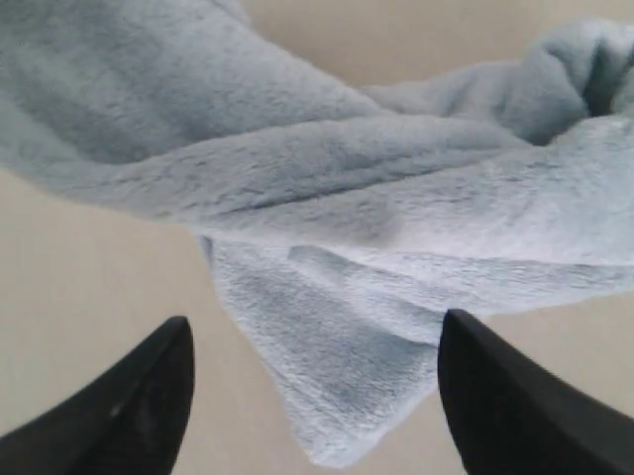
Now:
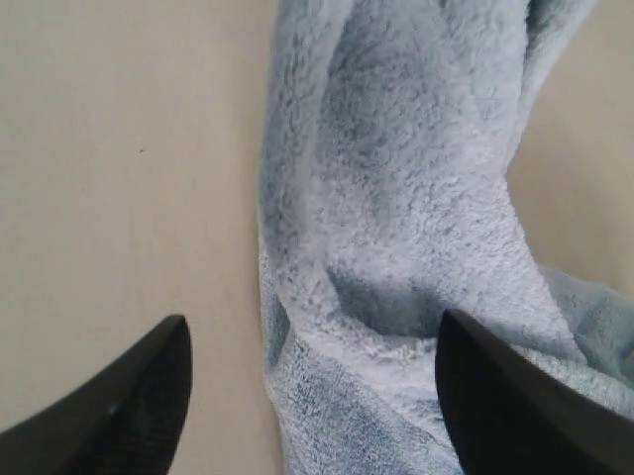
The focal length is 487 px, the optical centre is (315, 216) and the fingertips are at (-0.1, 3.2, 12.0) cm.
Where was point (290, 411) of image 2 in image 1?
[233, 313]
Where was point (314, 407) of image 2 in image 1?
[248, 301]
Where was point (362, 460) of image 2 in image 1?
[318, 330]
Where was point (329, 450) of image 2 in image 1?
[273, 331]
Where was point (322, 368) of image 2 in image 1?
[255, 269]
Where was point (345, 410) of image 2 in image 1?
[291, 295]
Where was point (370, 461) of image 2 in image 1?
[327, 329]
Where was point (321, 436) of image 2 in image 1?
[262, 323]
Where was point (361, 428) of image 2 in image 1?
[313, 305]
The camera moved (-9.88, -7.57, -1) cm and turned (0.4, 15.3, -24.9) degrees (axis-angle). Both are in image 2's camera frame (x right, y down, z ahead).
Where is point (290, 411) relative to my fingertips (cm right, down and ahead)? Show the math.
Same point in image 1: (233, 313)
Lens distortion: small
Without the rotation = (233, 313) rotated by (-0.4, -15.3, 24.9) degrees = (54, 248)
Shift in x = 54 - 290 = -236 px
Pixels from centre = 54 - 315 = -261 px
Depth = (focal length * move right - pixels from centre * move ahead) / shift = (487 * (-9.88) - (-261) * (-1)) / (-236) = (-4811.56 - 261) / (-236) = -5072.56 / (-236) = 21.5 cm
Right of the camera = (x - centre x) * depth / focal length = (290 - 315) * 21.5 / 487 = -1.1 cm
Down from the camera = (y - centre y) * depth / focal length = (411 - 216) * 21.5 / 487 = 8.6 cm
Offset = (right, down, depth) - fingertips = (-1.1, 8.6, 21.5) - (-0.1, 3.2, 12.0) = (-1.0, 5.4, 9.5) cm
Would closing now pinch that exact spot? no
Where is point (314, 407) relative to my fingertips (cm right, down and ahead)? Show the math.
Same point in image 1: (248, 301)
Lens distortion: small
Without the rotation = (248, 301) rotated by (-0.4, -15.3, 24.9) degrees = (77, 243)
Shift in x = 77 - 314 = -237 px
Pixels from centre = 77 - 315 = -238 px
Depth = (focal length * move right - pixels from centre * move ahead) / shift = (487 * (-9.88) - (-238) * (-1)) / (-237) = (-4811.56 - 238) / (-237) = -5049.56 / (-237) = 21.3 cm
Right of the camera = (x - centre x) * depth / focal length = (314 - 315) * 21.3 / 487 = 0.0 cm
Down from the camera = (y - centre y) * depth / focal length = (407 - 216) * 21.3 / 487 = 8.4 cm
Offset = (right, down, depth) - fingertips = (0.0, 8.4, 21.3) - (-0.1, 3.2, 12.0) = (0.1, 5.2, 9.3) cm
Would closing now pinch that exact spot? no
